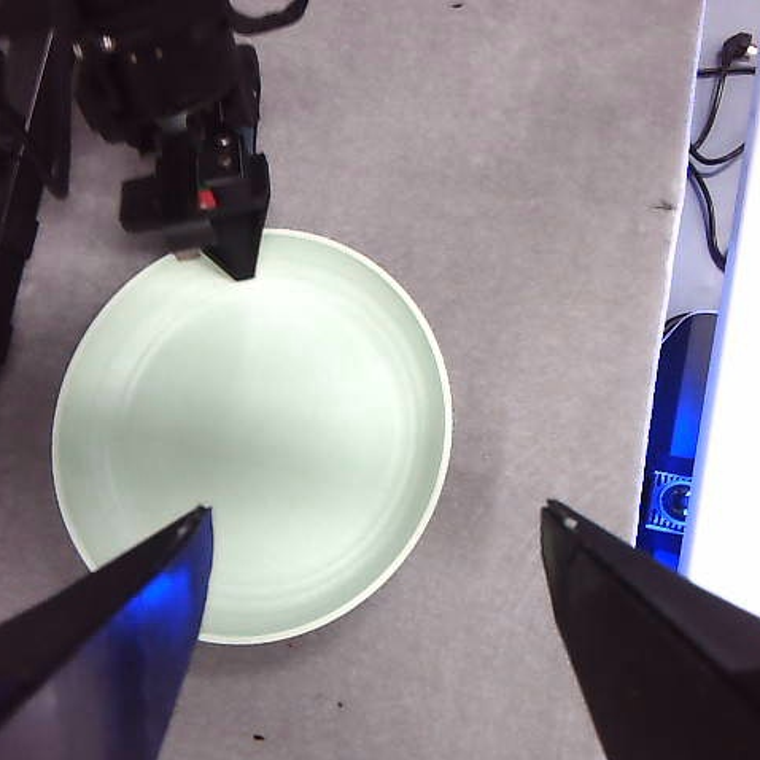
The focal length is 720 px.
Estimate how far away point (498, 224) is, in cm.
36.9
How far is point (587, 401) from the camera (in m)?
0.345
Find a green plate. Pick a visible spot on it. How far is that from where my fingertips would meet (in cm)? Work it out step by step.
Where the fingertips would meet: at (377, 528), depth ≈ 13.3 cm
Green plate: at (255, 431), depth ≈ 36.6 cm
Forward = object depth − fingertip depth = 36.6 − 13.3 = 23.3 cm
Right of the fingertips ≈ -6.2 cm
Down from the fingertips ≈ -0.2 cm
Straight-line distance = √(forward² + right² + down²) = √(23.3² + (-6.2)² + (-0.2)²) = 24.1 cm
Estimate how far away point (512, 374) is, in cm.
35.4
